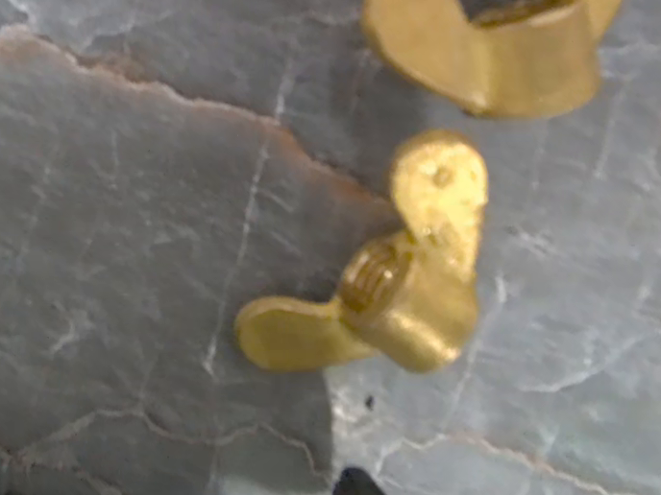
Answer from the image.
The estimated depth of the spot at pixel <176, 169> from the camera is 8.0 centimeters.
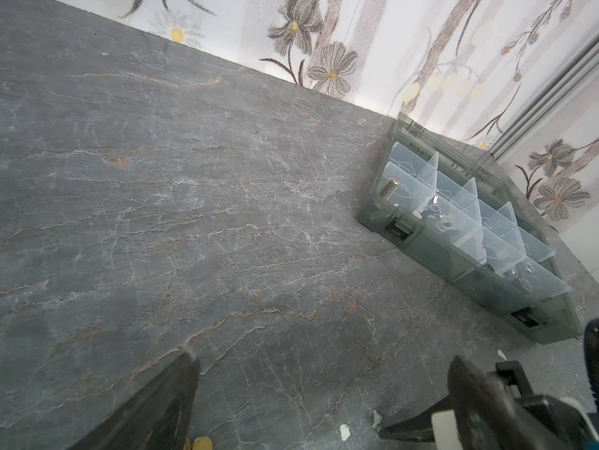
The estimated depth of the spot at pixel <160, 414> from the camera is 8.2 centimeters.
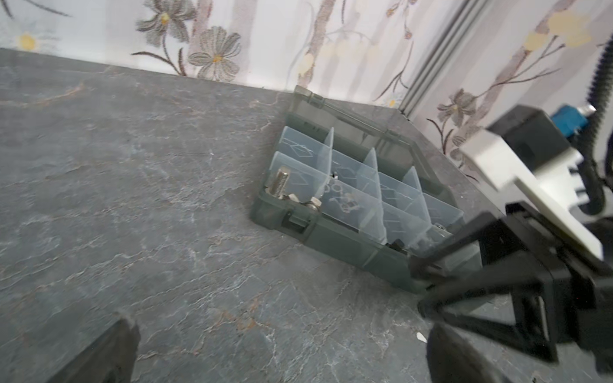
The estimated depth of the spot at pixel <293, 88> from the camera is 65.2 centimeters.
